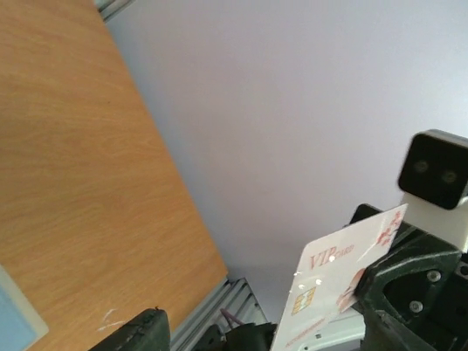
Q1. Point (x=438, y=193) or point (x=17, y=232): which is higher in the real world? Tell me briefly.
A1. Point (x=438, y=193) is higher.

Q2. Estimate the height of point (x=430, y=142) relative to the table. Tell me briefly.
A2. It's 0.417 m up.

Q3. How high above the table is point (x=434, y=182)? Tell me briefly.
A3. It's 0.410 m up.

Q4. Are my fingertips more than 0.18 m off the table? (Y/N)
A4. Y

